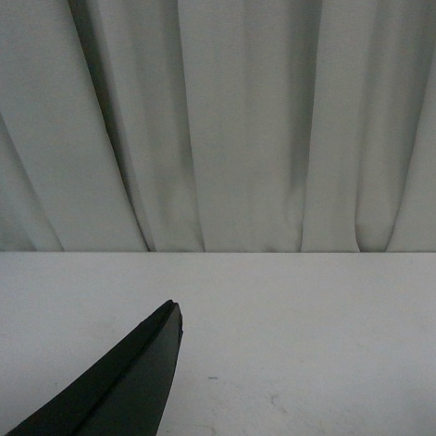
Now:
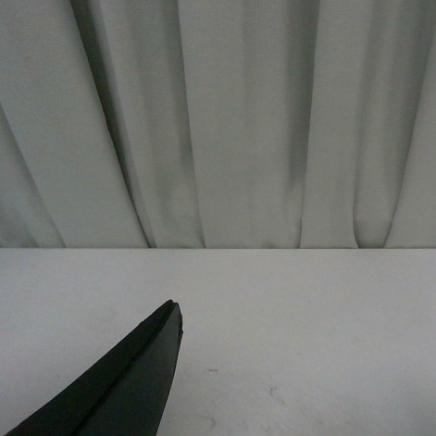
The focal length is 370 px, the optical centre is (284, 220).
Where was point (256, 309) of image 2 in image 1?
[257, 314]
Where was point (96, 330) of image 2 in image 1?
[94, 335]
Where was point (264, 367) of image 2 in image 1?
[265, 374]
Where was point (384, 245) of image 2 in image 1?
[386, 249]
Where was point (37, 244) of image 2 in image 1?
[35, 248]
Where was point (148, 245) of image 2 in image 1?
[147, 249]
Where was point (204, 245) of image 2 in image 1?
[204, 249]
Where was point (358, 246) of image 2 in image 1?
[360, 250]
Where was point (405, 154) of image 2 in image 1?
[408, 157]
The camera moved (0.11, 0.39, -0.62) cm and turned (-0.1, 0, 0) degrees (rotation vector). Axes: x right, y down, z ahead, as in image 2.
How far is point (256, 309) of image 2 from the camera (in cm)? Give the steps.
In image 1: (257, 314)
Lens distortion: small
Corrected for the turn = (257, 314) rotated by (0.1, 0, 0) degrees = (257, 313)
Disparity in y = 313 - 309 = 4 px, too small to triangulate
Depth ~ 45.8 cm
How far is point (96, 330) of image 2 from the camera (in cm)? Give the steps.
In image 1: (94, 335)
Lens distortion: small
Corrected for the turn = (94, 335) rotated by (0.1, 0, 0) degrees = (94, 334)
Disparity in y = 334 - 330 = 4 px, too small to triangulate
Depth ~ 43.3 cm
